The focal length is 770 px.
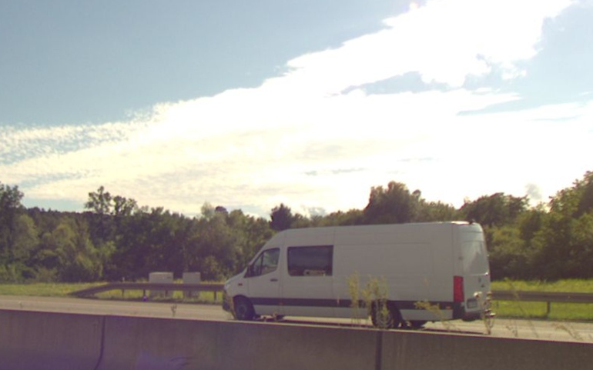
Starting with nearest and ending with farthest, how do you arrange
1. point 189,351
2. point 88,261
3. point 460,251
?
point 189,351, point 460,251, point 88,261

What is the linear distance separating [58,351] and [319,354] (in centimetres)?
364

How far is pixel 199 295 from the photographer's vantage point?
106 feet

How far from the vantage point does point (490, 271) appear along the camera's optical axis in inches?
697

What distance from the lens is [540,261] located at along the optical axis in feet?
56.5

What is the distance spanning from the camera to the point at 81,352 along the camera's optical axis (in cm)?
872

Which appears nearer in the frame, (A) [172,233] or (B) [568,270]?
(B) [568,270]

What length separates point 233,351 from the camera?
296 inches

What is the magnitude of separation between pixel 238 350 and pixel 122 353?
1658mm

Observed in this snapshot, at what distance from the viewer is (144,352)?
819cm

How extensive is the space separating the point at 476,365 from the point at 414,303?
40.6ft

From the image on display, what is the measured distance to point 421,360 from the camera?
6.53m

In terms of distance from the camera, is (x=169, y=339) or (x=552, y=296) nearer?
(x=169, y=339)

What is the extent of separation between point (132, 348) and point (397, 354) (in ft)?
10.4

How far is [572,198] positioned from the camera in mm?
55249

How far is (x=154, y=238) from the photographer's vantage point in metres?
76.9

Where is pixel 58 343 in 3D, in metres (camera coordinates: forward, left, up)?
(8.95, 2.90, -1.87)

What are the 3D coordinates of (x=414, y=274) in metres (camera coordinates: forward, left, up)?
(18.67, -2.71, -2.07)

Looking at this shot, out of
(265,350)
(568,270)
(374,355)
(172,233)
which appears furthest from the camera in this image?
(172,233)

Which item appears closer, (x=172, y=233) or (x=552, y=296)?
(x=552, y=296)

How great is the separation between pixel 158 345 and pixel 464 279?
11168mm

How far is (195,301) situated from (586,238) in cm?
1672

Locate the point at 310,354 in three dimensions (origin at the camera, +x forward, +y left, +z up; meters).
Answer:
(7.07, -0.12, -1.51)
